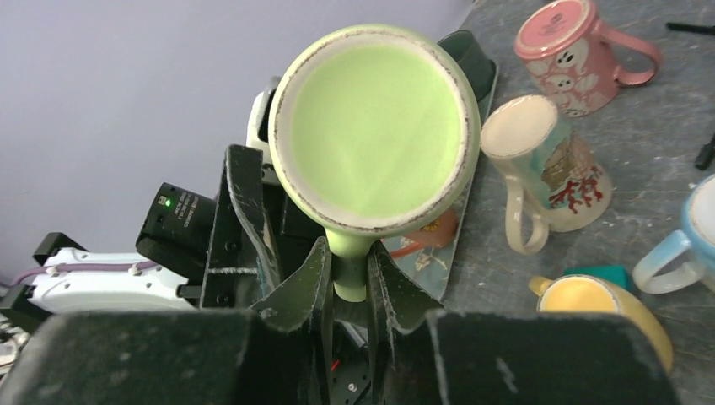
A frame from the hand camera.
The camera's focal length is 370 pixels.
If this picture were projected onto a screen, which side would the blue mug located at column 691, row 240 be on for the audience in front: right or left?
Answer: Right
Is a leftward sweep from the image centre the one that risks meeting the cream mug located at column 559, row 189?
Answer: No
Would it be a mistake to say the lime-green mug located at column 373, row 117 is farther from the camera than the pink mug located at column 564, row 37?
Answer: Yes
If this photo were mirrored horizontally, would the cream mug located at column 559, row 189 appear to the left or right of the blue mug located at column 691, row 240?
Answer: Right
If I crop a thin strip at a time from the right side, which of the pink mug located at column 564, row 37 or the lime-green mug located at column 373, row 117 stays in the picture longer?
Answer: The lime-green mug
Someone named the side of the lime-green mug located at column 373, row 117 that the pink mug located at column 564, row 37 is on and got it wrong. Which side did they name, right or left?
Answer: Left
